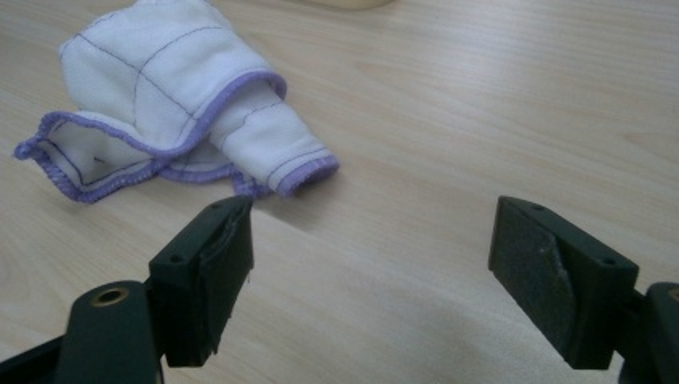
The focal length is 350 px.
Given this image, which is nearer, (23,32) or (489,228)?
(489,228)

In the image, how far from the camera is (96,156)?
169 millimetres

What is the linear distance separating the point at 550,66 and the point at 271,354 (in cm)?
20.7

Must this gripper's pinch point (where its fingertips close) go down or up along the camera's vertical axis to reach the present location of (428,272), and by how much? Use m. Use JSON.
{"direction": "down", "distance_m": 0.026}

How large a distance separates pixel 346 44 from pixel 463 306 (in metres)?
0.176

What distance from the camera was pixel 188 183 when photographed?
0.176 m

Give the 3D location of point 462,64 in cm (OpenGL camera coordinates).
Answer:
(7.3, 7.5, -20.5)

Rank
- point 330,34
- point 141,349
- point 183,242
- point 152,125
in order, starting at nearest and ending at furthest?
point 141,349 → point 183,242 → point 152,125 → point 330,34

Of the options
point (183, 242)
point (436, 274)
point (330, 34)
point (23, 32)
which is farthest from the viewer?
point (23, 32)

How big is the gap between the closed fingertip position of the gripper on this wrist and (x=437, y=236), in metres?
0.049

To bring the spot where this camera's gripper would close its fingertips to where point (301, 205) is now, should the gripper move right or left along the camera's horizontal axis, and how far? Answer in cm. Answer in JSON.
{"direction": "left", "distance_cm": 2.6}

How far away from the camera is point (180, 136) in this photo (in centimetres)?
15.8

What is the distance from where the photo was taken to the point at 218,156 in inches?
6.95

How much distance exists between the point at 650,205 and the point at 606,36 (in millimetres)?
120

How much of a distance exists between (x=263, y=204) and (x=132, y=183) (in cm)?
7.2

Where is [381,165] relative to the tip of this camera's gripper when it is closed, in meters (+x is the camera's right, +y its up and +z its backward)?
(0.012, 0.019, -0.058)

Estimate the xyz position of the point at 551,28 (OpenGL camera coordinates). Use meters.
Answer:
(0.132, 0.102, -0.215)

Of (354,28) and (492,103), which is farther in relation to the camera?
(354,28)

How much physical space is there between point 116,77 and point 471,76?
18.6cm

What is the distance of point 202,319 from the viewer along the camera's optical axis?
6.6 cm

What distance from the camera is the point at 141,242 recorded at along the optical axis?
0.160m

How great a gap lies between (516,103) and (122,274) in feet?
0.685

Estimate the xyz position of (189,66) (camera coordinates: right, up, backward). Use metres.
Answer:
(-0.069, 0.058, -0.160)

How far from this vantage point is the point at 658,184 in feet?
0.486

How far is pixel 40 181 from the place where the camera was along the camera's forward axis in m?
0.188

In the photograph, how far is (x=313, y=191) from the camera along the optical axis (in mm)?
166

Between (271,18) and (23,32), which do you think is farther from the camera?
(23,32)
